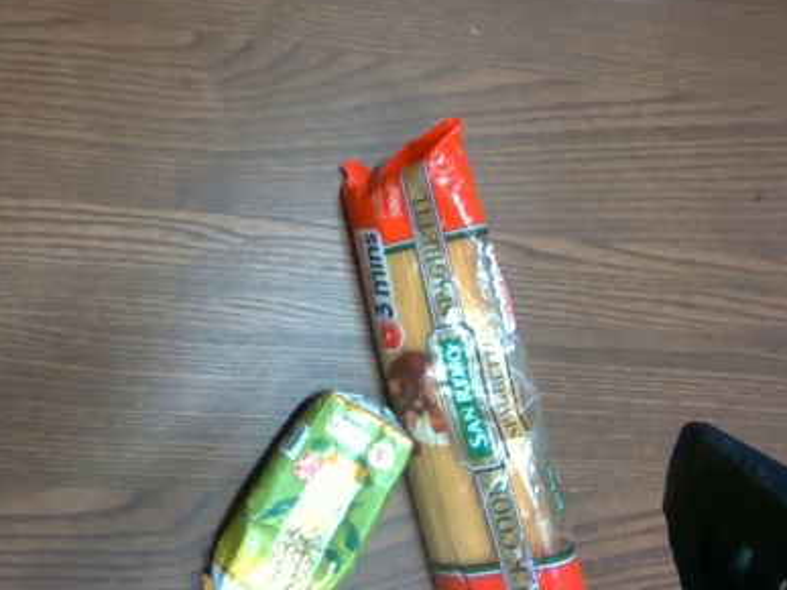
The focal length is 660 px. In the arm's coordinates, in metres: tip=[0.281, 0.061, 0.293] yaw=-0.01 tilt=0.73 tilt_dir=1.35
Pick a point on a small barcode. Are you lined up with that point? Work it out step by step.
Small barcode: at (293, 444)
Spot straight below the gripper: (208, 410)
Gap right in the image: about 0.046 m
Gap up in the image: about -0.017 m
Image right, in the arm's axes = (cos(yaw), sin(yaw)) = (cos(-0.01), sin(-0.01)) = (1.000, -0.010)
Image up, in the arm's axes = (-sin(yaw), cos(yaw)) = (0.010, 1.000)
Move = gap right * image right + gap up * image up = 0.046 * (1.000, -0.010) + (-0.017) * (0.010, 1.000) = (0.046, -0.017) m
New position = tip + move = (0.281, 0.061) + (0.046, -0.017) = (0.327, 0.044) m
Distance to move = sqrt(0.046^2 + (-0.017)^2) = 0.049 m
Lined up (within 0.02 m)? 0.049 >= 0.02, so no
